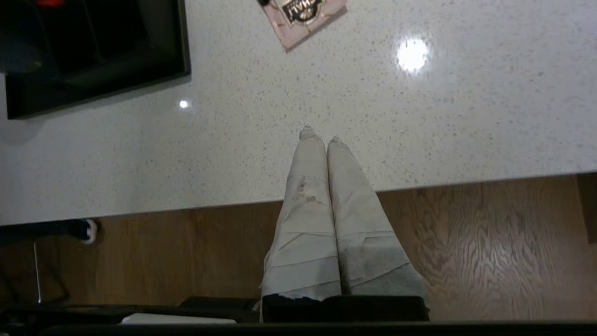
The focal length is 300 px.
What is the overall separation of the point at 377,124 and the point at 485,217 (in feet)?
2.699

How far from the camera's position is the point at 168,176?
1.412ft

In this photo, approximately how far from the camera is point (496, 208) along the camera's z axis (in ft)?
3.112

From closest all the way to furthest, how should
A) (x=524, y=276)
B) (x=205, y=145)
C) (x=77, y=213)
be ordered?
(x=205, y=145) → (x=77, y=213) → (x=524, y=276)

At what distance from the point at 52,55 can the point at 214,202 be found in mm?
297

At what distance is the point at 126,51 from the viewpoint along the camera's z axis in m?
0.394

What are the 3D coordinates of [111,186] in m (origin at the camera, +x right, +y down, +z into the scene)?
(-0.291, 0.025, 0.463)

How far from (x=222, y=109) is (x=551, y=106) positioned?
36.7 centimetres

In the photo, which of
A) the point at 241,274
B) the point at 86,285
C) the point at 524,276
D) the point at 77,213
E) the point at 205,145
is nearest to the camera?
the point at 205,145

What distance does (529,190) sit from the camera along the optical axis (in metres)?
0.922

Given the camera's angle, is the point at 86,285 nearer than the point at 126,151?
No

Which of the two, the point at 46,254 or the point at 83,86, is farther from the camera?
the point at 46,254

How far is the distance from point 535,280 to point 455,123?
90.3 centimetres

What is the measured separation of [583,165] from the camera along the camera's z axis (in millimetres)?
282

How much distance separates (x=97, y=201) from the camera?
0.472 m

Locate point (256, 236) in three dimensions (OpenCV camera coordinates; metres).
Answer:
(-0.176, 0.266, 1.218)

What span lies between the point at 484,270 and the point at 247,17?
1013 millimetres

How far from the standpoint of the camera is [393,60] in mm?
336

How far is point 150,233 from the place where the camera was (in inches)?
54.07

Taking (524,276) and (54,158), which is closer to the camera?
(54,158)

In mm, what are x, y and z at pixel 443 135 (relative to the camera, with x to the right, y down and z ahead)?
(152, -37, 320)

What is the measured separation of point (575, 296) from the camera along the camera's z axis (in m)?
0.885

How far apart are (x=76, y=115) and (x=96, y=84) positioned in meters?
0.092
